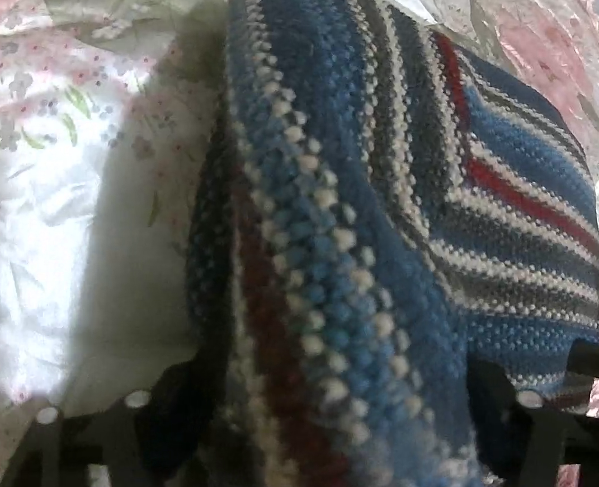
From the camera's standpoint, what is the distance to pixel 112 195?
0.307 feet

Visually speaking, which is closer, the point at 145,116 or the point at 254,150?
the point at 254,150

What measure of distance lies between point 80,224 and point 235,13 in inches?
3.26

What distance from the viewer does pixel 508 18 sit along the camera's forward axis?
292 millimetres

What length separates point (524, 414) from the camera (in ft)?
0.200

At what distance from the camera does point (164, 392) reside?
7.4 centimetres

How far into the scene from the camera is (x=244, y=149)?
0.078 metres

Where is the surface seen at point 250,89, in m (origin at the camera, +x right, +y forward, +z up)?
(-0.013, 0.081, 0.039)

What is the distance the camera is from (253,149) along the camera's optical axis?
0.076m

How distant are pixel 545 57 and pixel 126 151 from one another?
503mm

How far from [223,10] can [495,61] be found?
0.857ft

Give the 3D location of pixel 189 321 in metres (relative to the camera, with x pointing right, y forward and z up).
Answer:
(-0.034, 0.101, -0.024)

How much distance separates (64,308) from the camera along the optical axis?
0.081m

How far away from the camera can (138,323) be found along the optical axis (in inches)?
3.69

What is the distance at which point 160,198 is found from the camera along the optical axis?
4.04 inches

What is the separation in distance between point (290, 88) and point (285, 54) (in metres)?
0.014

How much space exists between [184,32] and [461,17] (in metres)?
0.248

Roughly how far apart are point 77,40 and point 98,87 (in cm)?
2.4

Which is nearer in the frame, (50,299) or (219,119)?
(50,299)

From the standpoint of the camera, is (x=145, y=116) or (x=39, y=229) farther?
(x=145, y=116)

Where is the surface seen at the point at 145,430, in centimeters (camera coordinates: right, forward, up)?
(-3.6, 6.4, -4.2)
